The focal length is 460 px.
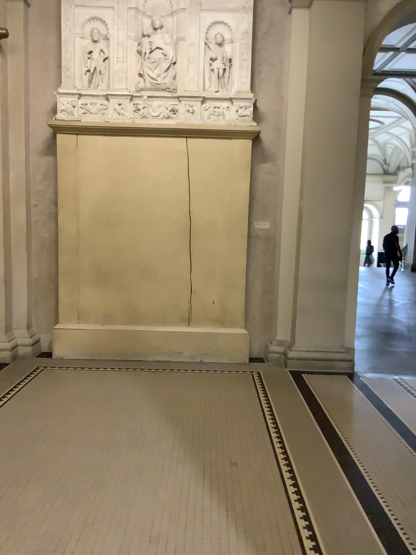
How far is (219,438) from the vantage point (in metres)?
3.40

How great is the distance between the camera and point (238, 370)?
4.93 m

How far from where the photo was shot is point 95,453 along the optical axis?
3119 millimetres

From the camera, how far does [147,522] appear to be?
2438 millimetres

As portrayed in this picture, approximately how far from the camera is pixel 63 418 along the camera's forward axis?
363cm

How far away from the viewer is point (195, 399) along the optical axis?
4.12m

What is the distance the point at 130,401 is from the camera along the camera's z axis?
158 inches

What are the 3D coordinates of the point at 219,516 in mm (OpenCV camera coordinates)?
(64, 1330, 2502)

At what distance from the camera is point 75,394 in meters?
4.13

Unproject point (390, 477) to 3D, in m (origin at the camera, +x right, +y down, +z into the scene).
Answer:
(1.16, 1.31, 2.92)

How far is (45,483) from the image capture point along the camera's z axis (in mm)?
2746

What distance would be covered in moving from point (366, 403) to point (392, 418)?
36cm

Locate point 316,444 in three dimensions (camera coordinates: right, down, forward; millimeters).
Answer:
(788, 1248, 3320)

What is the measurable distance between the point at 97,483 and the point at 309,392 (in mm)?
2274

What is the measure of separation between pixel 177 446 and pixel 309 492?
97cm
